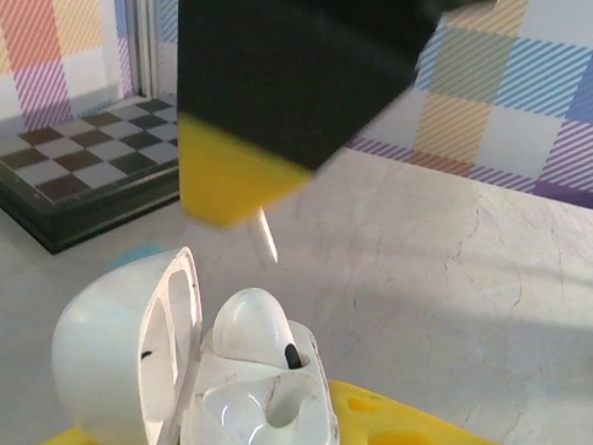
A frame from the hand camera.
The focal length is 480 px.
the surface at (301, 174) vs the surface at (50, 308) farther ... The surface at (50, 308)
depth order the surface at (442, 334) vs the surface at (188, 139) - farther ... The surface at (442, 334)
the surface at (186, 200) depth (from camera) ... 5 inches
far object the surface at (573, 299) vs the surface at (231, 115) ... The surface at (573, 299)
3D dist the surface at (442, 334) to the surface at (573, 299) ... 6 inches
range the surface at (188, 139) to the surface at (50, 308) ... 12 inches
